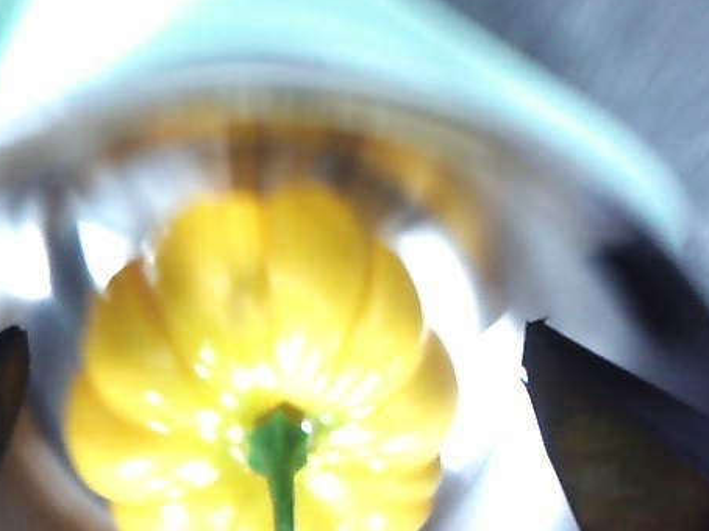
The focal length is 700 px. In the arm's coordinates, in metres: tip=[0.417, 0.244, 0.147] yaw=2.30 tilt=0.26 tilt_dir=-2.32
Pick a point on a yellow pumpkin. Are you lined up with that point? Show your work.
Yellow pumpkin: at (267, 389)
Where the gripper would land: (282, 333)
Offset right in the image ≈ -0.003 m
Offset up in the image ≈ -0.011 m
Image right, in the arm's axes = (cos(yaw), sin(yaw)) = (cos(2.30), sin(2.30)) = (-0.666, 0.746)
Image up, in the arm's axes = (-sin(yaw), cos(yaw)) = (-0.746, -0.666)
Move = offset right * image right + offset up * image up = -0.003 * (-0.666, 0.746) + (-0.011) * (-0.746, -0.666) = (0.010, 0.005) m
Goal = tip + move = (0.417, 0.244) + (0.010, 0.005) = (0.427, 0.249) m
Length of the move = sqrt(0.010^2 + 0.005^2) = 0.011 m
Lined up (within 0.02 m)? 0.011 < 0.02, so yes
